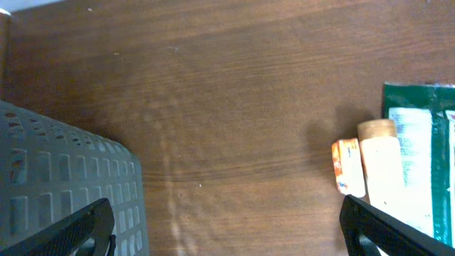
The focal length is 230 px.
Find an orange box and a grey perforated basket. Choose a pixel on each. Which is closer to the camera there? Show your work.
Orange box: at (347, 167), depth: about 30.9 cm
Grey perforated basket: at (64, 185), depth: about 21.3 cm
Depths: 21.3 < 30.9
Closer to the camera: grey perforated basket
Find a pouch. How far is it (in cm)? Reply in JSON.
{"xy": [426, 156], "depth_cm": 32.7}
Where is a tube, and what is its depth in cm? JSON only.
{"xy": [382, 177], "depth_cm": 30.1}
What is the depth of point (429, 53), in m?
0.363
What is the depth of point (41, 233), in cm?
6.6
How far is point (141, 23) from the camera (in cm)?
46.2
